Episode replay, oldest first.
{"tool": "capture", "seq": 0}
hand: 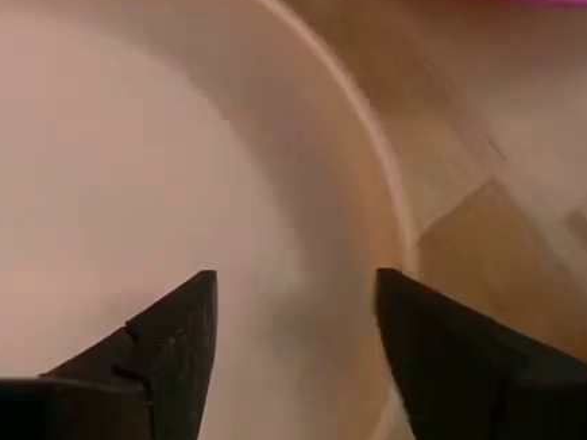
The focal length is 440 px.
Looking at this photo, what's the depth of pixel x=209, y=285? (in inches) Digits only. 3.7
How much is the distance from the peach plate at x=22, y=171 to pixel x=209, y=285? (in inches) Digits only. 3.0
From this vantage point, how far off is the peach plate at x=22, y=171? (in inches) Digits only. 4.9
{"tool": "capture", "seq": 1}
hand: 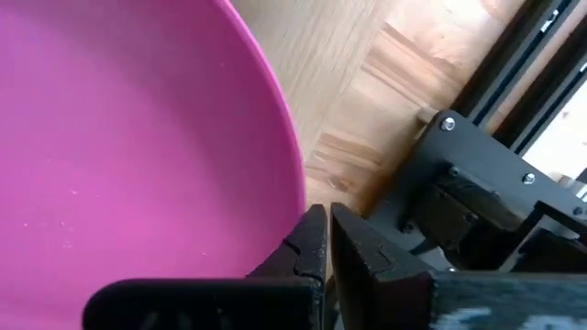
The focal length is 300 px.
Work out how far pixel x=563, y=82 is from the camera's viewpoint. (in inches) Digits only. 8.4
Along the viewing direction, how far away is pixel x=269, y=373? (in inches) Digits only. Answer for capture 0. 5.2
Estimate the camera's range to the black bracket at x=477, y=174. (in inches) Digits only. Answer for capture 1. 8.8
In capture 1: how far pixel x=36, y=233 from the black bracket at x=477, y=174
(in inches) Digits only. 10.6
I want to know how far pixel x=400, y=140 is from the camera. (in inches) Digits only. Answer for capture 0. 4.7
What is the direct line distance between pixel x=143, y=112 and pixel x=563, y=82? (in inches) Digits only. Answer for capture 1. 10.7
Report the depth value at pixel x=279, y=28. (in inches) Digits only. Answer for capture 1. 5.1
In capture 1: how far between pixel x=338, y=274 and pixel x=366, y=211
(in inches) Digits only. 6.3
